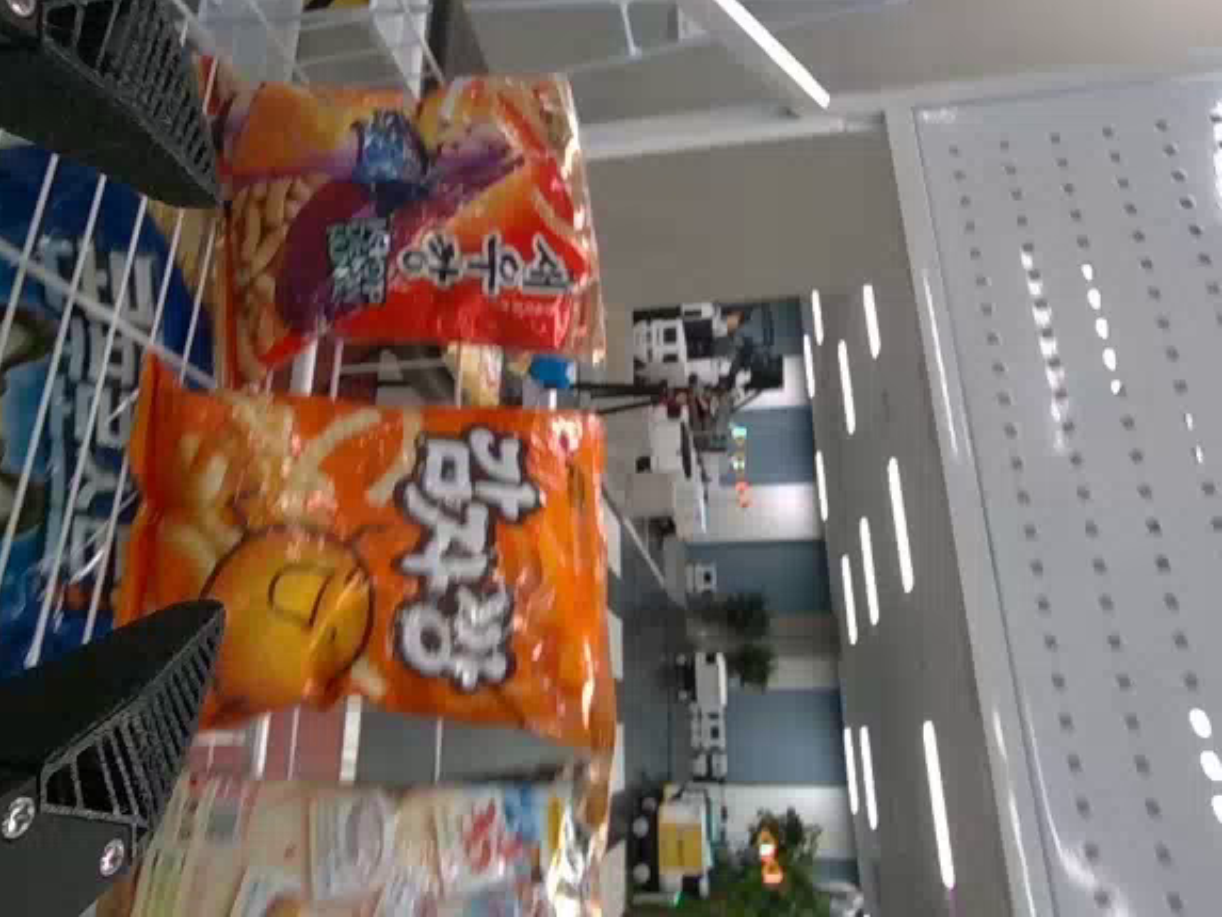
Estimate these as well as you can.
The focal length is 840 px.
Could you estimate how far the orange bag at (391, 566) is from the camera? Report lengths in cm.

34.9

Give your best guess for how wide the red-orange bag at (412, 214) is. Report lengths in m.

0.133

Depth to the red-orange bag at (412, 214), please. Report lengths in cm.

40.8

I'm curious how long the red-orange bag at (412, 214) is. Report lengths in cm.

18.7

